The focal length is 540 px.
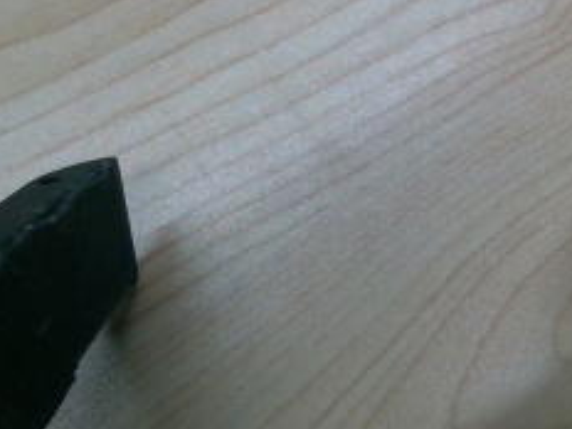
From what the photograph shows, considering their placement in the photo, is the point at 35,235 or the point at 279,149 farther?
the point at 279,149

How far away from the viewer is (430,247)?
0.094m

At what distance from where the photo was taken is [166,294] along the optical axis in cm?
9.7

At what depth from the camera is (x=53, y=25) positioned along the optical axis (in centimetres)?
11.9

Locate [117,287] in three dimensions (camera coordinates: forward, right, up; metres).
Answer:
(0.085, -0.025, -0.011)

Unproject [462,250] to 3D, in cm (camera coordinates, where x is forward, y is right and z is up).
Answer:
(9.4, 3.2, -0.6)

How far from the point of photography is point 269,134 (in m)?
0.105

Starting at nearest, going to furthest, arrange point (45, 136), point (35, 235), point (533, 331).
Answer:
point (35, 235)
point (533, 331)
point (45, 136)

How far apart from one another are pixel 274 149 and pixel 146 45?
3.7 centimetres

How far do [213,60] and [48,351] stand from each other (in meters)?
0.067

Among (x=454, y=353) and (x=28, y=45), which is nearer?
(x=454, y=353)

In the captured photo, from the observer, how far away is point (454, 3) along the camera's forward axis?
4.39 inches

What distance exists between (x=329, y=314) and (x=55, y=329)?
4.2 centimetres

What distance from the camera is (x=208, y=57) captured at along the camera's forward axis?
0.370ft

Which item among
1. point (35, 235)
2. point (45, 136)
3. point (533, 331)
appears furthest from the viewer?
point (45, 136)

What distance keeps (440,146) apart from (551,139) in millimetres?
22

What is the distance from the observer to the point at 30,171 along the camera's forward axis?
0.108 meters

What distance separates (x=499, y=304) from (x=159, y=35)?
87mm

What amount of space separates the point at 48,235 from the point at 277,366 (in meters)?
0.042

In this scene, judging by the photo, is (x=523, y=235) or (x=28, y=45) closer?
(x=523, y=235)

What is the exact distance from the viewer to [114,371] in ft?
0.308

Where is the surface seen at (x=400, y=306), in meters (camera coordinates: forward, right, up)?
(0.092, 0.020, -0.016)

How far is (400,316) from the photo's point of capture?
0.091 m
